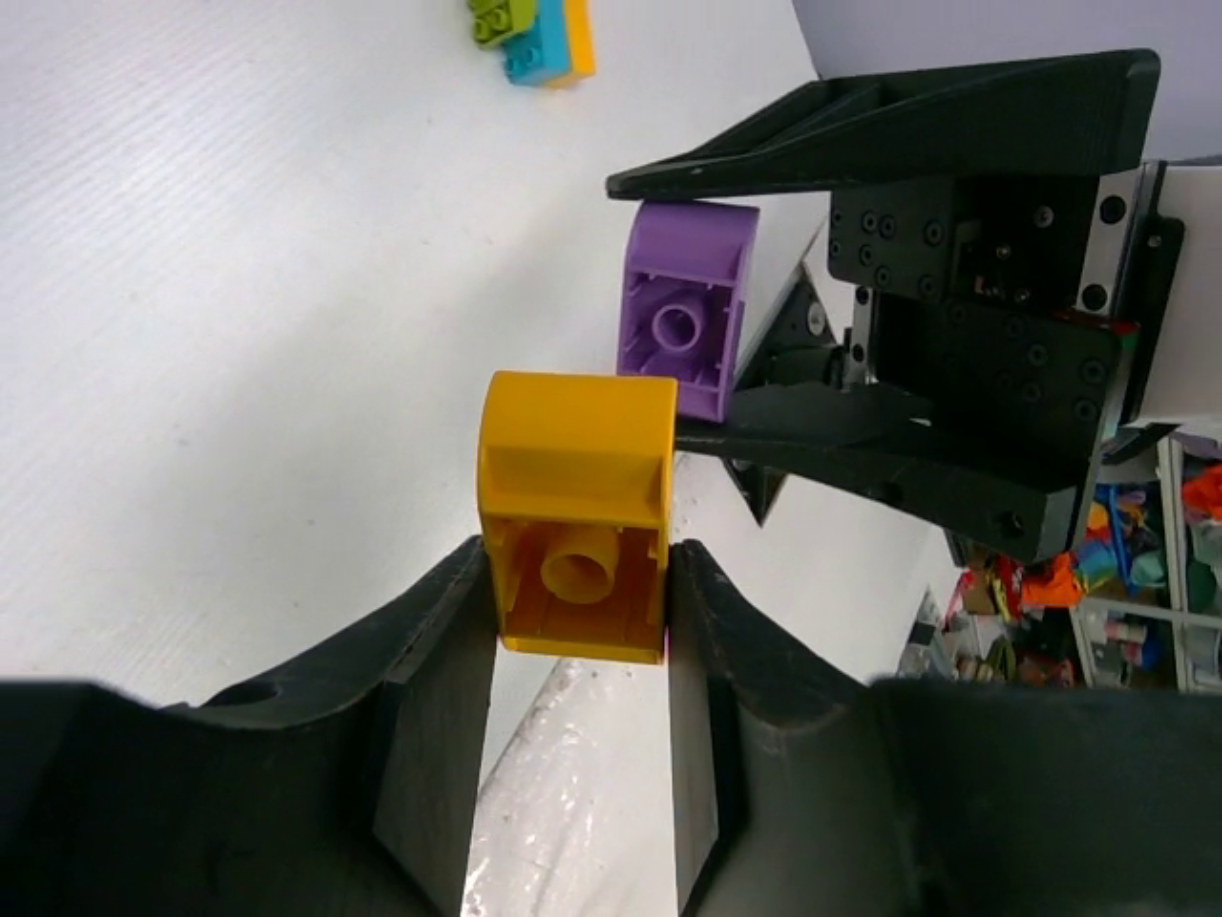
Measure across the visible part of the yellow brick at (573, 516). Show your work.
Physical size ~ 3.1 cm
Edge pixels: (480, 512), (670, 522)
Size in pixels = sqrt((670 - 480)**2 + (522 - 512)**2) = 190 px
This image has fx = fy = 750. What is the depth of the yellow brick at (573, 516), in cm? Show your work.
Distance from the camera = focal length * physical size / size in pixels = 750 * 3.1 / 190 = 12.2 cm
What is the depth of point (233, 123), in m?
0.32
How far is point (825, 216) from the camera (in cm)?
68.8
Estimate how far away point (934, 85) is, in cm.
18.8
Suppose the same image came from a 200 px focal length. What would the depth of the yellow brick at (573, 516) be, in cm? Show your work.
Distance from the camera = focal length * physical size / size in pixels = 200 * 3.1 / 190 = 3.3 cm
